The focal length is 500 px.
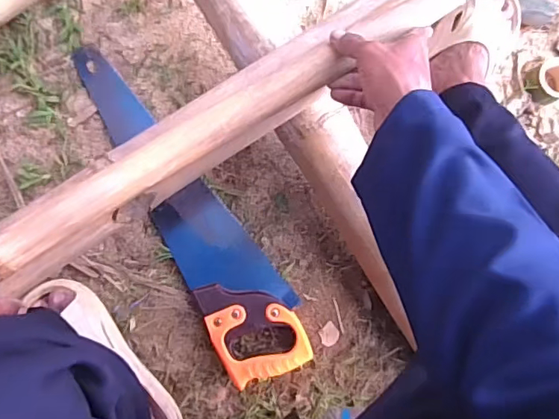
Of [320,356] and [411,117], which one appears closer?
[411,117]

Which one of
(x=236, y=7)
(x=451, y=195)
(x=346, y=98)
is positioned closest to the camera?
(x=451, y=195)

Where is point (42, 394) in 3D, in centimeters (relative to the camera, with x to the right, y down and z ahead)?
(-12.0, 9.4, 25.6)

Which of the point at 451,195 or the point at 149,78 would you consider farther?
the point at 149,78

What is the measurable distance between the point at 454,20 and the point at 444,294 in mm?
512

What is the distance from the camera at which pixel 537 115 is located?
809 millimetres

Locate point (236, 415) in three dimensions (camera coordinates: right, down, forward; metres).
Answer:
(-0.059, 0.285, 0.695)

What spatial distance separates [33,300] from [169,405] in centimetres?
21.5

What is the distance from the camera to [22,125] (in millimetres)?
661

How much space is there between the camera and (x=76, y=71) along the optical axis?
675mm

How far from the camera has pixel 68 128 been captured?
0.67 m

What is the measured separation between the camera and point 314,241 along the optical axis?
2.386ft

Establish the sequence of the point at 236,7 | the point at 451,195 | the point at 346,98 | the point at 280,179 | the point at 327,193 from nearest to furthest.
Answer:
the point at 451,195 < the point at 346,98 < the point at 236,7 < the point at 327,193 < the point at 280,179

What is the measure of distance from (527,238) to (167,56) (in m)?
0.53

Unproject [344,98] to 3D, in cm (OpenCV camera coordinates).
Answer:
(6.6, -11.2, 50.9)

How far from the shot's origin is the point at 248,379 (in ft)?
2.21

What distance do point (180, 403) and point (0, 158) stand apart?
1.310 ft

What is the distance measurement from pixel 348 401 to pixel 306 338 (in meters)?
0.12

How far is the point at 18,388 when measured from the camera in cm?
24.5

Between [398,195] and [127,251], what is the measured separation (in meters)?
0.41

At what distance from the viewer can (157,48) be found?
69.1cm

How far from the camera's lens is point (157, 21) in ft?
2.26

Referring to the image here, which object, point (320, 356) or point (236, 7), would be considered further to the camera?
point (320, 356)
